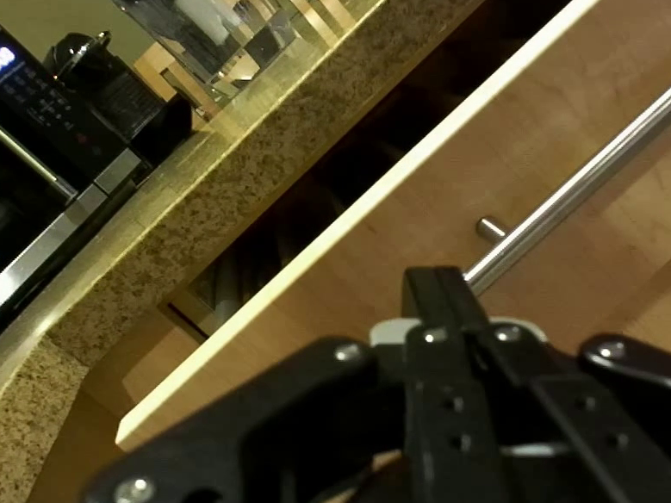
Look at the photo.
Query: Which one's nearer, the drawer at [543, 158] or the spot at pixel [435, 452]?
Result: Pretty sure it's the spot at pixel [435, 452].
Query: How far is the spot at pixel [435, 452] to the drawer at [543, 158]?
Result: About 213 mm.
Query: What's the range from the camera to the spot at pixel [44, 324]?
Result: Somewhere near 442 mm.
